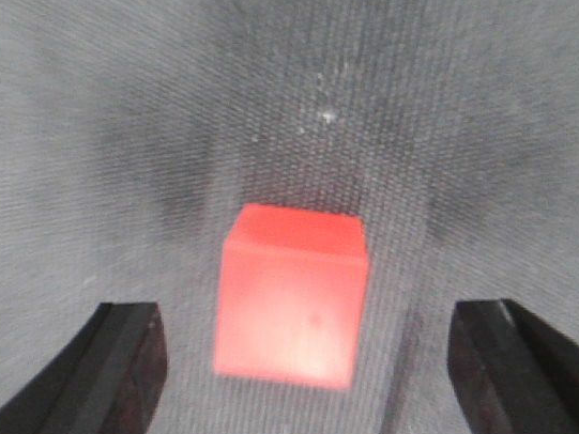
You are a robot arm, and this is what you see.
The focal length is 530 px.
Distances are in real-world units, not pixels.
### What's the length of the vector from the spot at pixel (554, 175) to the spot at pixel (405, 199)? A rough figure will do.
Estimated: 0.04 meters.

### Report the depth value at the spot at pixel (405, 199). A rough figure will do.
0.16 meters from the camera.

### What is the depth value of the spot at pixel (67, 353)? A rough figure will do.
Its depth is about 0.09 meters.

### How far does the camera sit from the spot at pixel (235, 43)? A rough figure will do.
Roughly 0.15 meters.

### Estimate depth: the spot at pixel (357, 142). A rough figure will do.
The camera is 0.16 meters from the spot at pixel (357, 142).

